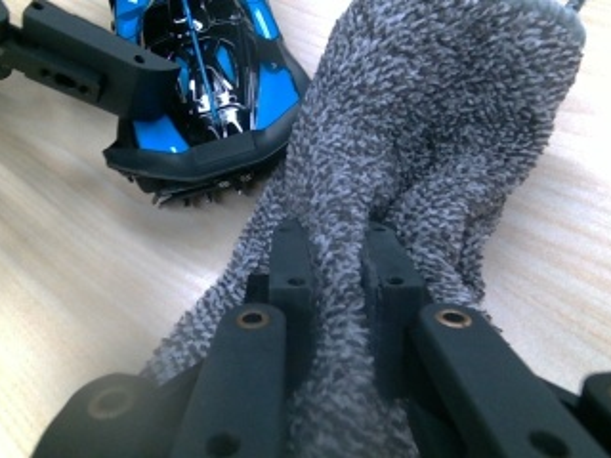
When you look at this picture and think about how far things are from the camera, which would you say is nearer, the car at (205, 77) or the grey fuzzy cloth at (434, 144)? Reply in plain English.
Depth-wise, of the car at (205, 77) and the grey fuzzy cloth at (434, 144), the nearer is the grey fuzzy cloth.

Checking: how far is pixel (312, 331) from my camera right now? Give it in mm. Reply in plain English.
Looking through the camera, pixel (312, 331) is about 72mm away.

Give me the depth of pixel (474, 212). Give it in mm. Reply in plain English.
Looking through the camera, pixel (474, 212) is about 95mm away.

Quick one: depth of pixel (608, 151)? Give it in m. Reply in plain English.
The estimated depth of pixel (608, 151) from the camera is 0.143m.

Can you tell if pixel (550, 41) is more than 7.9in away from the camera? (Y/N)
N

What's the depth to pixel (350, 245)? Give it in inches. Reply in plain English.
From the lens, pixel (350, 245) is about 3.3in away.

